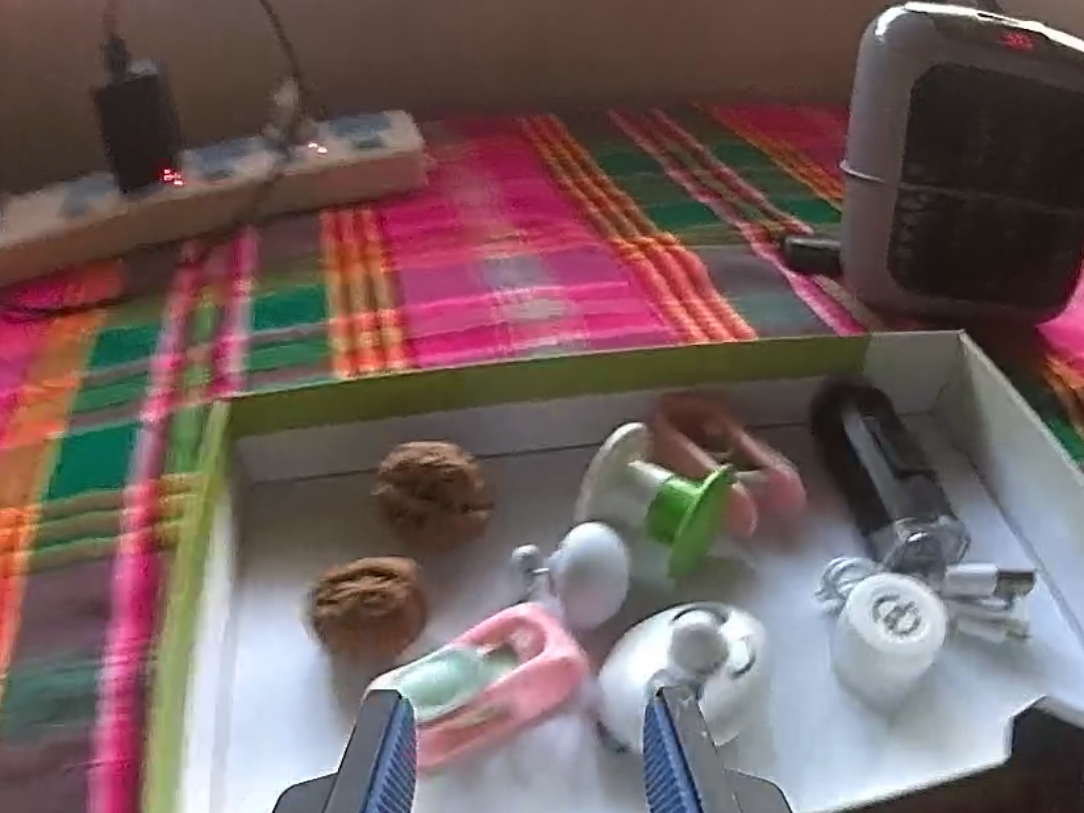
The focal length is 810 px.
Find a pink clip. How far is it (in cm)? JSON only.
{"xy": [699, 433], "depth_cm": 23.6}
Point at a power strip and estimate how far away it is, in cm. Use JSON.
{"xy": [355, 159], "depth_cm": 38.9}
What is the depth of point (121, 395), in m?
0.29
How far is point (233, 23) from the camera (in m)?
0.45
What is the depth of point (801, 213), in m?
0.39
